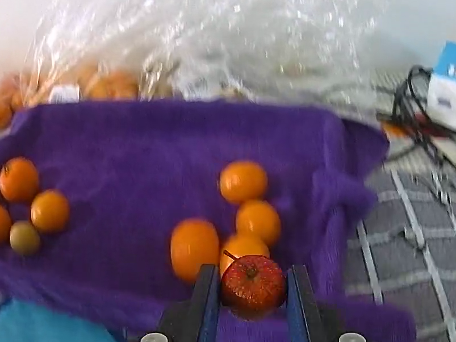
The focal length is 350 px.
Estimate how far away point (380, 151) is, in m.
0.302
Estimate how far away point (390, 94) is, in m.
0.392
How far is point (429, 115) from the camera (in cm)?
35.1
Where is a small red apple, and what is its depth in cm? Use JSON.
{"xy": [253, 287], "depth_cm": 10.7}
